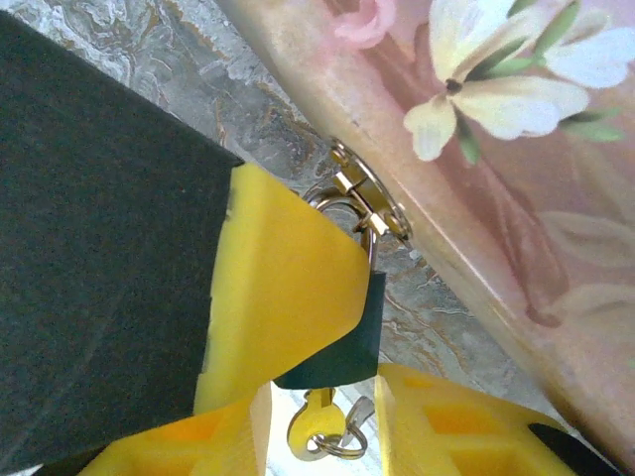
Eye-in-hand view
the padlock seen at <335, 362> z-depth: 9 centimeters
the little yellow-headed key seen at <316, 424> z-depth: 10 centimeters
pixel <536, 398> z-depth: 12 centimeters
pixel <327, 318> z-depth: 7 centimeters
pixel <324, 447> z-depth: 11 centimeters
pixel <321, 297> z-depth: 7 centimeters
